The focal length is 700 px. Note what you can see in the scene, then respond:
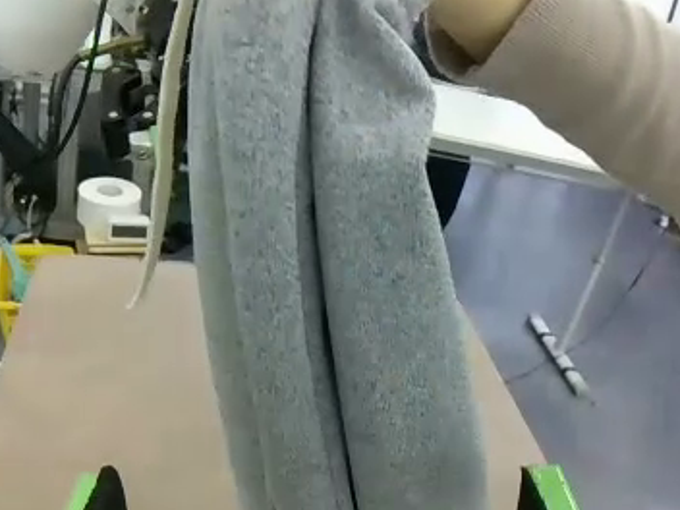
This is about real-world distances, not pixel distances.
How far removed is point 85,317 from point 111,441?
0.21 meters

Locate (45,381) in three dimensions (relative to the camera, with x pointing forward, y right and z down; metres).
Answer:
(0.669, -0.303, 0.128)

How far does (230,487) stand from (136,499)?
0.09 meters

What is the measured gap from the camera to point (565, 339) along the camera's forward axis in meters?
2.55

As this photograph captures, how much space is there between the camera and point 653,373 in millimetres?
2622

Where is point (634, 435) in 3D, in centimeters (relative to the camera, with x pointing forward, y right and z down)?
(222.6, 102.2, 61.5)

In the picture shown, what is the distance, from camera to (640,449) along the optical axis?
85.38 inches

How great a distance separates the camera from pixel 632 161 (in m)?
0.38

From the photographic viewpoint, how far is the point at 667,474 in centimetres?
206.7

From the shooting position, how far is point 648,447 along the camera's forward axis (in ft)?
7.15

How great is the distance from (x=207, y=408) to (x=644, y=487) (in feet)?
5.90

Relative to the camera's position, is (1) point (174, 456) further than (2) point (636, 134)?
Yes

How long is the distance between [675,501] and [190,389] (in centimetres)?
185.5

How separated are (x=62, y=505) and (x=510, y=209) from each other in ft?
11.75

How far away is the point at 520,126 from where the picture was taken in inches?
84.43

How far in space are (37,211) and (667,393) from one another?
97.14 inches

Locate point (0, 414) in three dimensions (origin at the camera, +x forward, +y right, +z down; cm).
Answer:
(61.3, -32.9, 15.1)

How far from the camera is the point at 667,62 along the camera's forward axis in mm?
345

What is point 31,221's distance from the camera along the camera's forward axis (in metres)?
2.33
